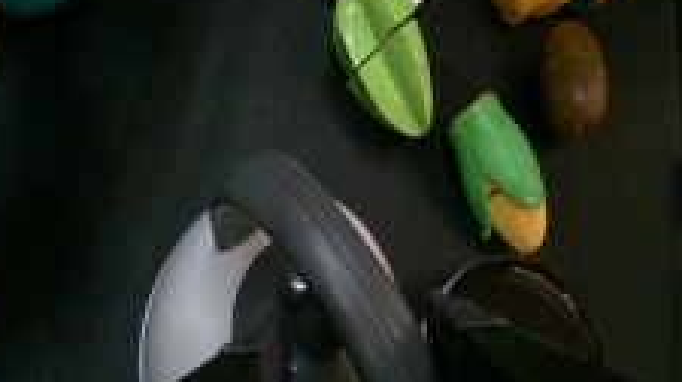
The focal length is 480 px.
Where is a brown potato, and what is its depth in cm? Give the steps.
Location: (574, 74)
Edges: (541, 80), (604, 80)
Size in pixels = 604 - 541 = 63 px
True size ≈ 4.0 cm
Distance from the camera = focal length · true size / size in pixels = 480 · 4.0 / 63 = 30.5 cm
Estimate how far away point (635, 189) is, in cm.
37.0
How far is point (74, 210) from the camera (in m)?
0.228
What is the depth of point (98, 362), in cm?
21.8
